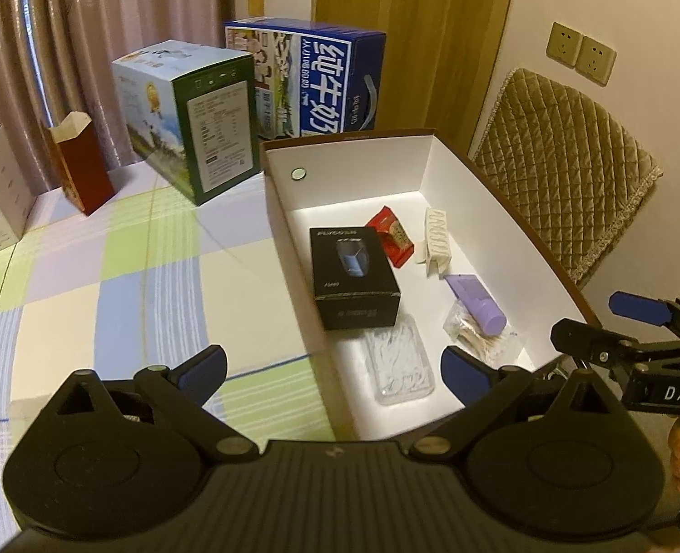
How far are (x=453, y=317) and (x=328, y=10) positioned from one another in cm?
52.8

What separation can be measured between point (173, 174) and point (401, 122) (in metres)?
0.513

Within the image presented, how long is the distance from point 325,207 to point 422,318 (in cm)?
20.8

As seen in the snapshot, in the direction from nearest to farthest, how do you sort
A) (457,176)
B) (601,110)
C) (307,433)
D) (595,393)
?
(595,393), (307,433), (457,176), (601,110)

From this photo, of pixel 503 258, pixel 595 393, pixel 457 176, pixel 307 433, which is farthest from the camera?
pixel 457 176

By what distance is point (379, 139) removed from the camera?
41.2 centimetres

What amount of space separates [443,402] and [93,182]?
0.566 meters

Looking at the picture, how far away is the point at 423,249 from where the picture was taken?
1.423 feet

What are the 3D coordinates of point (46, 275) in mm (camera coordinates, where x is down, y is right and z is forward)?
(2, -424, 353)

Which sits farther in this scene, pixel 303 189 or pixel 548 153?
pixel 548 153

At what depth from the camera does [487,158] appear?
2.441 feet

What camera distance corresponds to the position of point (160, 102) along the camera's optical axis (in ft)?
1.149

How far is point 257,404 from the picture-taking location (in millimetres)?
300

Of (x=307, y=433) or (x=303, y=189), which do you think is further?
(x=303, y=189)

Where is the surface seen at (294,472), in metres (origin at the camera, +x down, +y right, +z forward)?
(0.035, -0.008, 0.053)

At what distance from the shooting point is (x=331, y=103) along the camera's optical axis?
0.446 metres

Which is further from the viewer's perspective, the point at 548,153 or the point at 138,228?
the point at 548,153

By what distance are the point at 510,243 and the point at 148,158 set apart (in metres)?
0.574

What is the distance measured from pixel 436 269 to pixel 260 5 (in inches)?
31.06

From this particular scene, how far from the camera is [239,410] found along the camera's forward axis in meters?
0.294

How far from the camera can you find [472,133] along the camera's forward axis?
841mm

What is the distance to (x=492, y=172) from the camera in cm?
74.4

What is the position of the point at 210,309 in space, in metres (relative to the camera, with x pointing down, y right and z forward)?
(0.038, -0.144, 0.358)
